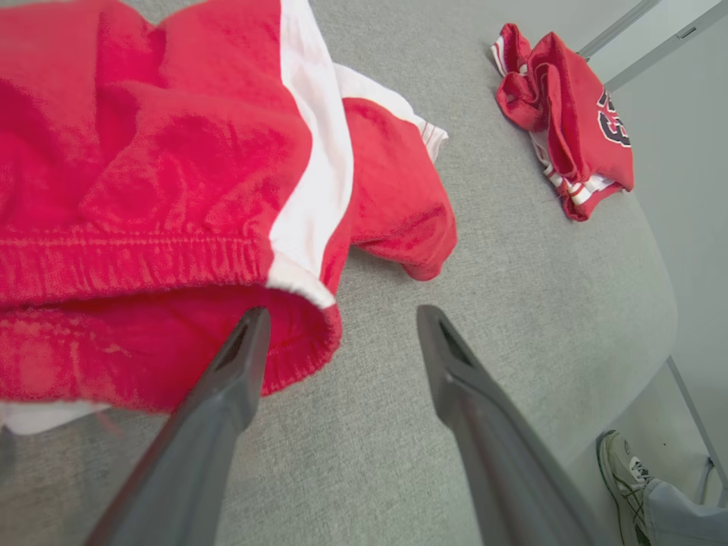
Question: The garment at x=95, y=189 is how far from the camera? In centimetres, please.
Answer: About 8.1 centimetres from the camera.

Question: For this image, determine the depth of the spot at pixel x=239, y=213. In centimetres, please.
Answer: The spot at pixel x=239, y=213 sits about 10.0 centimetres away.

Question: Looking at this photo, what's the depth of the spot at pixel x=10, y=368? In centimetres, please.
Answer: About 6.9 centimetres.

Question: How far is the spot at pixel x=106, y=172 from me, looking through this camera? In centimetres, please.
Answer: Its depth is about 8.3 centimetres.

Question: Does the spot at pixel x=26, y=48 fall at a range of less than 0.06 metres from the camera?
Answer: No.

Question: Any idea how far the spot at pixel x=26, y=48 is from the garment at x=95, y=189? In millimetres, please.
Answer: I'd say 37 millimetres.

